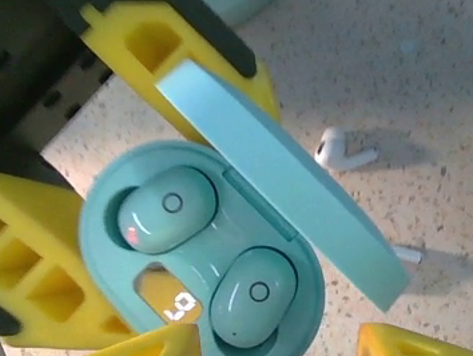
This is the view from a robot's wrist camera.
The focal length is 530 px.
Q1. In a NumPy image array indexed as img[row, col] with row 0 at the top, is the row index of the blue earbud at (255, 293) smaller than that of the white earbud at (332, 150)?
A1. no

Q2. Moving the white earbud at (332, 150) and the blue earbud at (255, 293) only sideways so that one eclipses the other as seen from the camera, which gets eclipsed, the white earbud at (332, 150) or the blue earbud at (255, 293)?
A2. the white earbud

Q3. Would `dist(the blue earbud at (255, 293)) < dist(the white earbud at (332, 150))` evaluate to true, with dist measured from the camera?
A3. yes

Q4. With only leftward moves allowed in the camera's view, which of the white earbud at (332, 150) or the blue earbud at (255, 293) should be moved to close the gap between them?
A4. the white earbud

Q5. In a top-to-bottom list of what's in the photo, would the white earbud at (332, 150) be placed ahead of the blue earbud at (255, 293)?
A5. yes

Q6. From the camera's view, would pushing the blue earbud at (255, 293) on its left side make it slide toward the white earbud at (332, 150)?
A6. yes

